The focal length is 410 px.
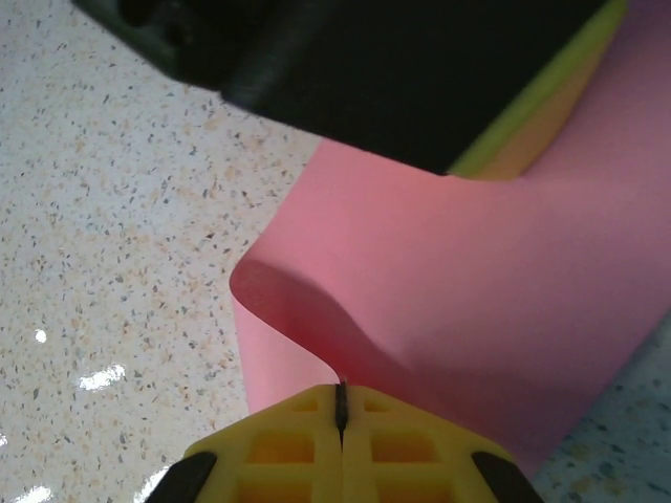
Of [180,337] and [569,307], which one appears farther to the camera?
[180,337]

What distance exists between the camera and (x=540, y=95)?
0.06m

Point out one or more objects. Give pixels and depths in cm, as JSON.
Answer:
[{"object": "paper", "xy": [471, 305], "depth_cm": 10.3}]

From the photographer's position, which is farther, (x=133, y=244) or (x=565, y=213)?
(x=133, y=244)

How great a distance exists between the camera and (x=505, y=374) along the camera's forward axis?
98mm

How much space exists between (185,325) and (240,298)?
0.085 feet

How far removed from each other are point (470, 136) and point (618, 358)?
0.06m

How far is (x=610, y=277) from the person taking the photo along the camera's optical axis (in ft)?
0.29

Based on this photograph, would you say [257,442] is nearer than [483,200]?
Yes

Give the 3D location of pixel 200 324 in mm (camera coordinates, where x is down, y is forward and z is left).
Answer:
(24, 141, 47)

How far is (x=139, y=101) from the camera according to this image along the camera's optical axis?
6.39 inches

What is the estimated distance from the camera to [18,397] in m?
0.18

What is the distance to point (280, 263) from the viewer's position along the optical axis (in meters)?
0.13

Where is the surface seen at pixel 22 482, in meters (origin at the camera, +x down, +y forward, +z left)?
(0.100, 0.179, 0.138)

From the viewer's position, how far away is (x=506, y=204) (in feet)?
0.33

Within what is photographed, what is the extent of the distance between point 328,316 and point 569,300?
6.2cm

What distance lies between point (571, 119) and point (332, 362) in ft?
0.29

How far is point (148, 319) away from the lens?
0.498ft
